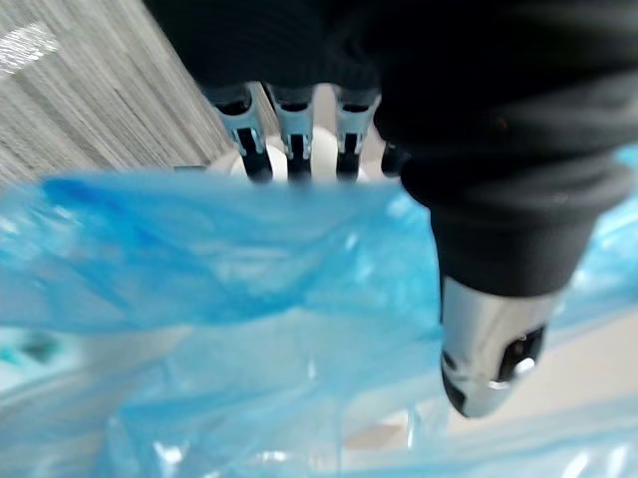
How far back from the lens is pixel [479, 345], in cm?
Approximately 7.3 cm.
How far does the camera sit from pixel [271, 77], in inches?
Estimated at 3.0 in.
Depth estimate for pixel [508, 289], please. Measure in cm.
Maybe 6.1 cm.
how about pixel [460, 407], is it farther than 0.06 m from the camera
Yes
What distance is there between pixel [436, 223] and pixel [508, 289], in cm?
I'd say 2.0 cm.
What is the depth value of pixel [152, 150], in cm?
Roughly 86.0 cm.
